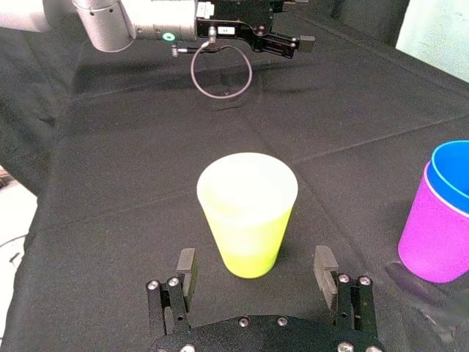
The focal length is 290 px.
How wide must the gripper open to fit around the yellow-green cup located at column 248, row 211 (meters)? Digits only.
0.058
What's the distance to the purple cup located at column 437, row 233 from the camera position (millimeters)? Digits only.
182
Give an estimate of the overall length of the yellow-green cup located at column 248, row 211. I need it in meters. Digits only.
0.082
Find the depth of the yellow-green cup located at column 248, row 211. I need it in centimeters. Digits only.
21.3
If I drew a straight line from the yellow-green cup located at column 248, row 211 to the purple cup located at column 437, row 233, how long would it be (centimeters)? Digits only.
12.4
